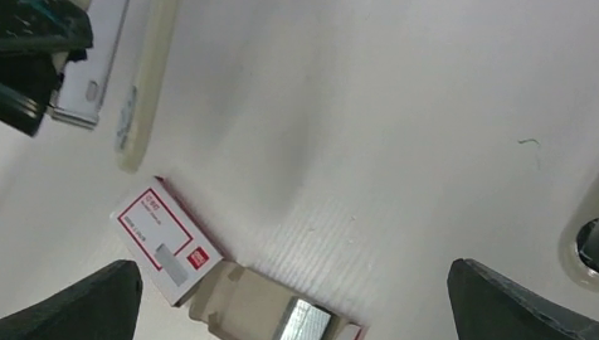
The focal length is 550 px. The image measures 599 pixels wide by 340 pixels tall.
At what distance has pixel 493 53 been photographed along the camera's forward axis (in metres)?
0.293

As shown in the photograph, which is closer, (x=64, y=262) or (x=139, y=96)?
(x=139, y=96)

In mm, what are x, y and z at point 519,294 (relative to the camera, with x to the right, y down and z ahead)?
(46, 26, 111)

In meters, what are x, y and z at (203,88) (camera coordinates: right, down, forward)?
(-0.058, -0.049, 0.335)

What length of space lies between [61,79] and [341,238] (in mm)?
157

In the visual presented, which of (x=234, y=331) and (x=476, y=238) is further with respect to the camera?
(x=234, y=331)

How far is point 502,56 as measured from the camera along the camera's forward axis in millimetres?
292

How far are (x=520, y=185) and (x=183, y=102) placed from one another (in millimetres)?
199

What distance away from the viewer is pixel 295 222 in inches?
11.81

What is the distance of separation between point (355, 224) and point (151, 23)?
14.4cm

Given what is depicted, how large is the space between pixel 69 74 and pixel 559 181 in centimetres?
22.9

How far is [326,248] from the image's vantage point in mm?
292

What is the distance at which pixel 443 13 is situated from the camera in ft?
1.004

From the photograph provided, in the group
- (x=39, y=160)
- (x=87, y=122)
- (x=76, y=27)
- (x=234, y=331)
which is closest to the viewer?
(x=76, y=27)

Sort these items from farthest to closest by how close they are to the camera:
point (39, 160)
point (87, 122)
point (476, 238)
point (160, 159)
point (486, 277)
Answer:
point (39, 160) → point (160, 159) → point (476, 238) → point (87, 122) → point (486, 277)

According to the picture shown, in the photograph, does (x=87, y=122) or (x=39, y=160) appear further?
(x=39, y=160)

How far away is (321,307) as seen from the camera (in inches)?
10.96

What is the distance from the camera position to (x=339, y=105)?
1.015 feet

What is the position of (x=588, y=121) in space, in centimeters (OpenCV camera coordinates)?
(14.4, -2.4, 27.2)

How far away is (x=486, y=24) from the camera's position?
0.977 feet

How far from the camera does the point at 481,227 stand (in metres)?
0.273

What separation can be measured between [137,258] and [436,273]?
0.539 ft

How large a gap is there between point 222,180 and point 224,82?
0.199 ft
